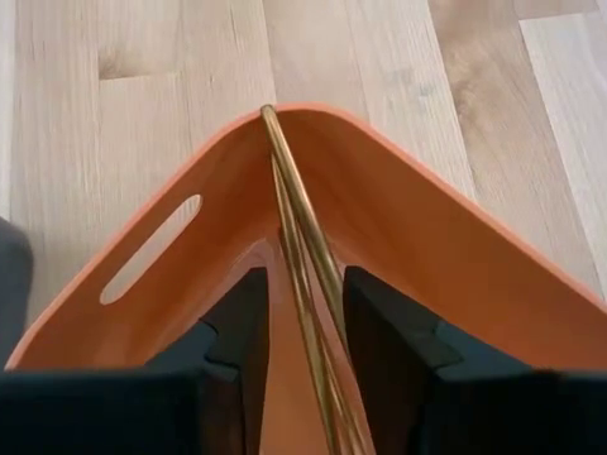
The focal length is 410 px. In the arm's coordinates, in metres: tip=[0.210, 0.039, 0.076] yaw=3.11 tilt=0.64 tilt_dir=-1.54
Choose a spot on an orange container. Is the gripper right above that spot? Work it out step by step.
Orange container: pixel (407, 229)
Where the gripper would land: (294, 318)
Offset right in the picture: about 0.041 m
Offset up in the picture: about 0.029 m
Picture right, in the arm's axes = (cos(yaw), sin(yaw)) = (cos(3.11), sin(3.11)) = (-1.000, 0.032)
Picture up, in the arm's axes = (-sin(yaw), cos(yaw)) = (-0.032, -1.000)
Move = offset right * picture right + offset up * picture up = 0.041 * (-1.000, 0.032) + 0.029 * (-0.032, -1.000) = (-0.042, -0.028) m
Goal = tip + move = (0.210, 0.039) + (-0.042, -0.028) = (0.168, 0.011) m
Distance to move = sqrt((-0.042)^2 + (-0.028)^2) = 0.050 m
Lined up (within 0.02 m)? 0.050 >= 0.02, so no
